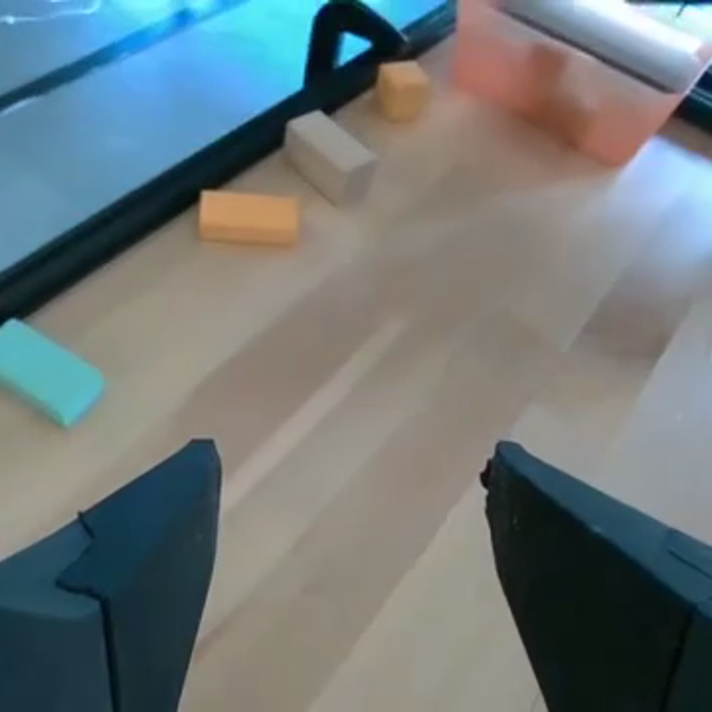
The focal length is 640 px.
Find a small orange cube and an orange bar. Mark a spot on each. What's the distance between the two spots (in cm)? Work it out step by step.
Small orange cube: pixel (402, 88), depth ≈ 48.3 cm
Orange bar: pixel (248, 218), depth ≈ 40.2 cm
Difference in the image plane ≈ 16.2 cm
Depth difference = 48.3 - 40.2 = 8.1 cm
Straight-line distance = sqrt(difference in the image plane^2 + depth difference^2) = sqrt(16.2^2 + 8.1^2) = 18.1 cm
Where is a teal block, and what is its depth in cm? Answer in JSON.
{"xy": [42, 372], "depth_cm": 32.0}
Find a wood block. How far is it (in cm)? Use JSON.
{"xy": [331, 155], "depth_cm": 42.5}
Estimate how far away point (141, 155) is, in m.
0.474
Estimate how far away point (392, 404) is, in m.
0.351
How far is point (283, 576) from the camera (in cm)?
28.8
